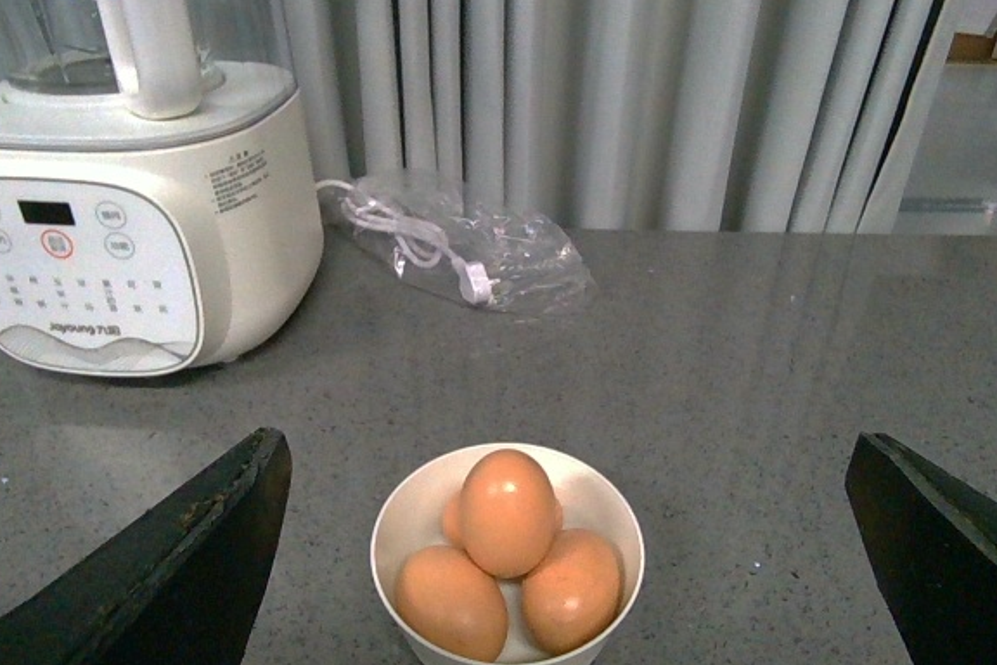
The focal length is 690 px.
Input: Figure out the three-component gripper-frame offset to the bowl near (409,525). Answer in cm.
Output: Head 5.2cm to the left, 18.4cm down and 14.9cm forward.
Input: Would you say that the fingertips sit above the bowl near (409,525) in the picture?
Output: Yes.
